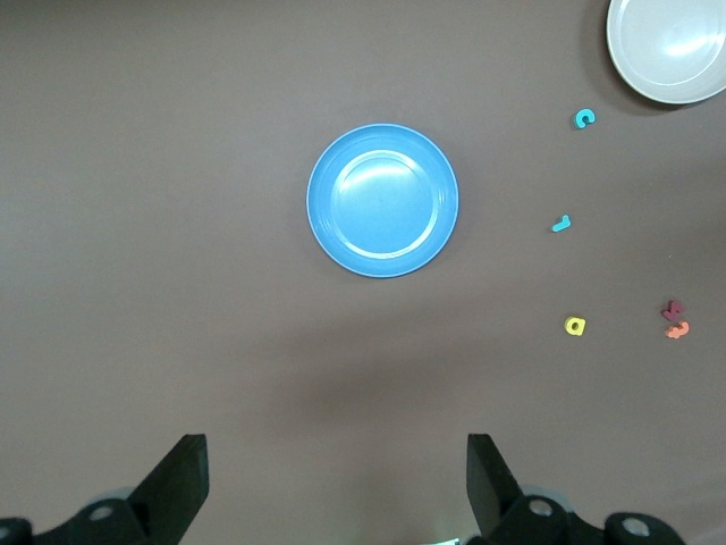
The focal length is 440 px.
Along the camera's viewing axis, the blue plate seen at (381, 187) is fifty-eight centimetres out.
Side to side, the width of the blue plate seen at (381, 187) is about twenty centimetres.
